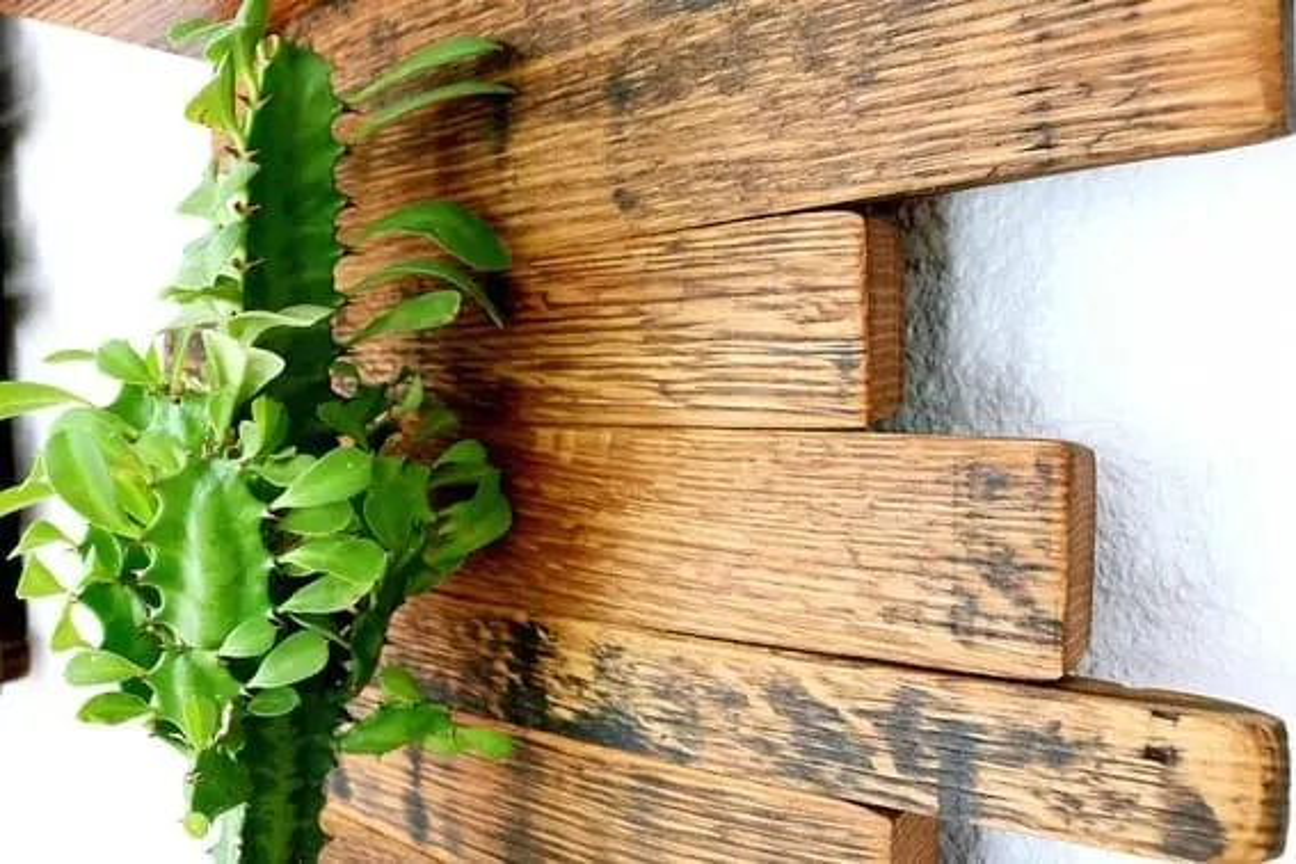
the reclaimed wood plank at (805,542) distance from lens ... 834 millimeters
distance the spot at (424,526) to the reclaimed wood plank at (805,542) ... 178 millimeters
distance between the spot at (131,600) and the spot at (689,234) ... 278 millimeters
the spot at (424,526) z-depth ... 920 millimeters
